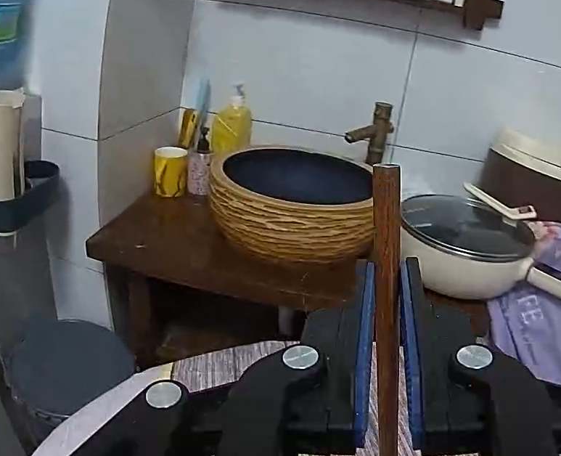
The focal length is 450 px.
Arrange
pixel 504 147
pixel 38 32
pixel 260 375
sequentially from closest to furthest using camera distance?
pixel 260 375 < pixel 38 32 < pixel 504 147

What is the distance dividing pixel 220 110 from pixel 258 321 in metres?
0.54

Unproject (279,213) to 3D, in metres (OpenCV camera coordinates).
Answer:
(-0.001, -0.024, 0.769)

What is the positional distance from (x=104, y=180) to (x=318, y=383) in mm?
899

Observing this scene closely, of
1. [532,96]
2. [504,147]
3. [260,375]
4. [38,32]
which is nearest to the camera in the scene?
[260,375]

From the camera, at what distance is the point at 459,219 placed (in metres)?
0.83

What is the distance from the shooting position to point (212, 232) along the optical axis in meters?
0.96

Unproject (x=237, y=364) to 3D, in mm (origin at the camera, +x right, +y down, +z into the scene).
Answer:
(-64, 185, 587)

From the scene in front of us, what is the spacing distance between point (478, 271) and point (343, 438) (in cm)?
73.2

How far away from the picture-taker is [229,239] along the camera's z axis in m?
0.89

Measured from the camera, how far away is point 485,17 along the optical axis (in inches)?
35.43

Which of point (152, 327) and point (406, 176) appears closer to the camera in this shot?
point (152, 327)

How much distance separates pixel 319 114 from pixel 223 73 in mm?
281

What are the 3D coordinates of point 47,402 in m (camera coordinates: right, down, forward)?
(-0.484, 0.358, 0.761)

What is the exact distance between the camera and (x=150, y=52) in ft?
3.05

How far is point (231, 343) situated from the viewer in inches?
38.74

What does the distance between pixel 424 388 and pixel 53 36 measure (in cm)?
93.4

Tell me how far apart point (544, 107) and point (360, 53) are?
51.7 cm

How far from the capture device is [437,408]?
0.242 ft

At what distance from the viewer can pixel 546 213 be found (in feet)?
2.82

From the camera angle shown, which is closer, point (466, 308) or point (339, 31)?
point (466, 308)

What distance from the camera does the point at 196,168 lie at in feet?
3.56

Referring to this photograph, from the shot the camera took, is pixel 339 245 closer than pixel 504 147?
Yes
